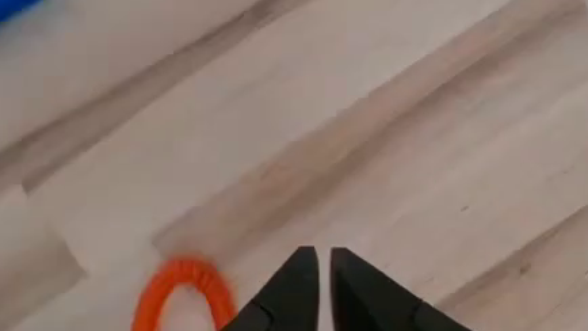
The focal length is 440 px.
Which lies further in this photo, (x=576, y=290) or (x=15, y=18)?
(x=576, y=290)

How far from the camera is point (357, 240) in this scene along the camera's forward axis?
0.604ft

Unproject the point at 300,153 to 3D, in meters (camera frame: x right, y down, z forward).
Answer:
(0.002, -0.004, 0.179)

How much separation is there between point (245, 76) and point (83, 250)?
9.7 cm

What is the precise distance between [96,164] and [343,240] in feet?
0.34

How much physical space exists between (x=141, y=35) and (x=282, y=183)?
7.9cm

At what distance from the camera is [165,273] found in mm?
177

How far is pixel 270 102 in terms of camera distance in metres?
0.18

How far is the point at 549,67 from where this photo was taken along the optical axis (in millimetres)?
185

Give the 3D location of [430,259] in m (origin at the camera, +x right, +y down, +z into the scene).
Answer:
(0.058, 0.041, 0.187)

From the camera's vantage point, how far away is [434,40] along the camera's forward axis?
180 mm

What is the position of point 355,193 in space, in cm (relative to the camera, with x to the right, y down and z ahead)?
(2.5, 1.2, 18.2)

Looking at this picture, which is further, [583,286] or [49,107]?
[583,286]

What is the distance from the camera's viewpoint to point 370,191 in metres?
0.18

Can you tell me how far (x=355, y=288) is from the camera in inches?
3.14

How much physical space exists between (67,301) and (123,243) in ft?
0.11

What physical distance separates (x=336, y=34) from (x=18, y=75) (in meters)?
0.12

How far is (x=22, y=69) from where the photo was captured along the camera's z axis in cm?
16.8

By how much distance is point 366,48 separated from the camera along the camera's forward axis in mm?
178

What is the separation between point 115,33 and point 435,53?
126mm

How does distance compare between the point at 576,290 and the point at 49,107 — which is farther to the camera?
the point at 576,290
